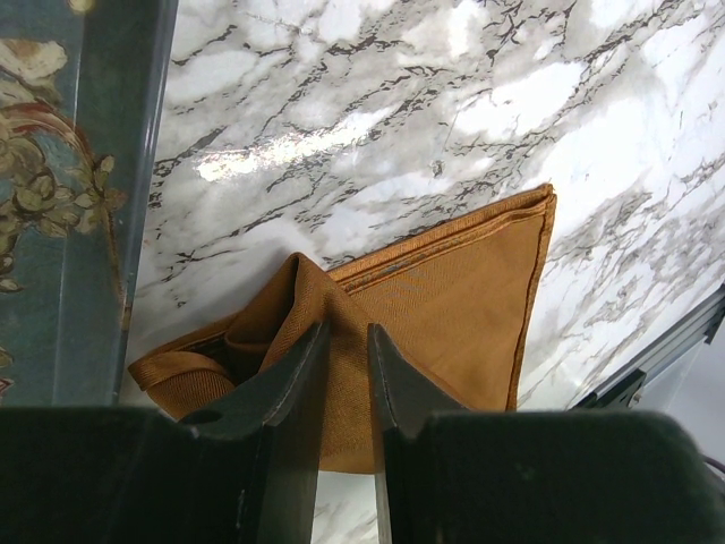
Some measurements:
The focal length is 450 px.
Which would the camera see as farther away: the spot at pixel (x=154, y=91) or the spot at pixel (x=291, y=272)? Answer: the spot at pixel (x=291, y=272)
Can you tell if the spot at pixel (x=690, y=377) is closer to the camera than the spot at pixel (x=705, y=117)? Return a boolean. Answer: false
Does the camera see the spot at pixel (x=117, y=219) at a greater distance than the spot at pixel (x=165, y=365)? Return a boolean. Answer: false
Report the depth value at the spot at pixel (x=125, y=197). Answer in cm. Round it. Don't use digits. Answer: nine centimetres
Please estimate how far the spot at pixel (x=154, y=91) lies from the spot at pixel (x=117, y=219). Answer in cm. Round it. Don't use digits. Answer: three centimetres
